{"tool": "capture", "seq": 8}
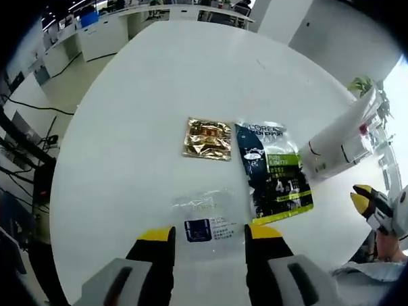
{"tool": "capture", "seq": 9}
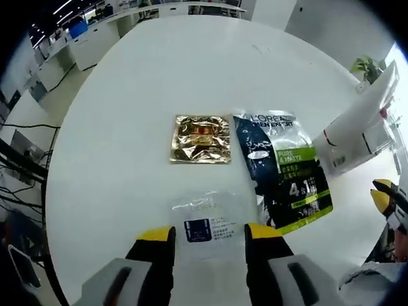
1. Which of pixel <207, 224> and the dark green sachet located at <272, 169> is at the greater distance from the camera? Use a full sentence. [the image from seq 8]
Of pixel <207, 224> and the dark green sachet located at <272, 169>, the more remote from the camera is the dark green sachet located at <272, 169>.
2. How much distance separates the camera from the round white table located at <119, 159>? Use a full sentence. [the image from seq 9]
Relative to the camera, the round white table located at <119, 159> sits at a depth of 14.2 centimeters.
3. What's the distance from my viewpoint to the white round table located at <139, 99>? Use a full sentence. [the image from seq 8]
In camera coordinates, the white round table located at <139, 99> has a depth of 21.4 centimeters.
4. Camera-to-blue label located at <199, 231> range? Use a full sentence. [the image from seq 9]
From the lens, the blue label located at <199, 231> is about 11.7 centimeters away.
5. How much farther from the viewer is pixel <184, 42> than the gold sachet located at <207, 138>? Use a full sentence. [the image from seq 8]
Compared with the gold sachet located at <207, 138>, pixel <184, 42> is farther from the lens by 15.6 centimeters.
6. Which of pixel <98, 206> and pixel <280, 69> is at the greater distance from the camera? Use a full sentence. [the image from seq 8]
Comparing pixel <280, 69> and pixel <98, 206>, the more distant object is pixel <280, 69>.
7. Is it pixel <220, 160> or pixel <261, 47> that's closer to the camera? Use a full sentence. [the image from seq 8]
Weighing pixel <220, 160> against pixel <261, 47> for camera distance, the nearer is pixel <220, 160>.
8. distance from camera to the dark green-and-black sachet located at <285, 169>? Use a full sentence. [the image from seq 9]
The dark green-and-black sachet located at <285, 169> is at a depth of 14.3 centimeters.
